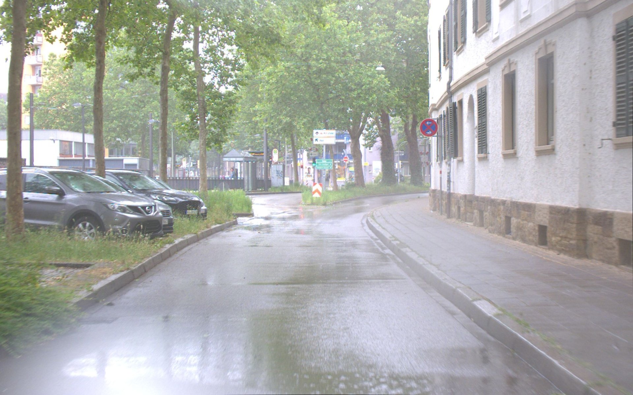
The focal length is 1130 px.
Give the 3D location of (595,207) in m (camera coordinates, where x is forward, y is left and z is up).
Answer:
(16.67, -4.15, -0.21)

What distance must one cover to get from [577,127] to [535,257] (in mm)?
2179

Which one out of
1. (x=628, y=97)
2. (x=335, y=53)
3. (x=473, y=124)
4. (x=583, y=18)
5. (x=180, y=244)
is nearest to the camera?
(x=628, y=97)

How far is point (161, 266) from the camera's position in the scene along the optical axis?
18.5m

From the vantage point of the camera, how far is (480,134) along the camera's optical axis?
94.9 ft

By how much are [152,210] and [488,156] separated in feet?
30.1

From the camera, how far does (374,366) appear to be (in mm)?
9509

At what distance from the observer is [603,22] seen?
54.1 feet

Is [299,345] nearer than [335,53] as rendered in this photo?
Yes

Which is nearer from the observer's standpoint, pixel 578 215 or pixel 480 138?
pixel 578 215

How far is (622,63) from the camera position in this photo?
15.5 m

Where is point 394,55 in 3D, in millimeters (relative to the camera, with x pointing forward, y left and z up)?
(74436, -5291, 9045)

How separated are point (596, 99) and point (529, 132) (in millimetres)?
4558

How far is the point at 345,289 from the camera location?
226 feet

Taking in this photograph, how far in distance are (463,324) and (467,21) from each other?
20.4m

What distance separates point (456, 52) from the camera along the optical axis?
35.1 metres

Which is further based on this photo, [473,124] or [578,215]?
[473,124]

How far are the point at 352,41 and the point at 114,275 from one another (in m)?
57.0

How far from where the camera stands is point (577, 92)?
57.6 feet

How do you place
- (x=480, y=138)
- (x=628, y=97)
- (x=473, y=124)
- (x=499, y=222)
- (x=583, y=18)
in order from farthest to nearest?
(x=473, y=124) → (x=480, y=138) → (x=499, y=222) → (x=583, y=18) → (x=628, y=97)

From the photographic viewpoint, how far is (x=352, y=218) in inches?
2707

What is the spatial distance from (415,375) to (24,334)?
365cm

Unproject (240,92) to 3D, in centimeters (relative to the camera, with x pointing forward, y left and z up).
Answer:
(4735, 311, 419)
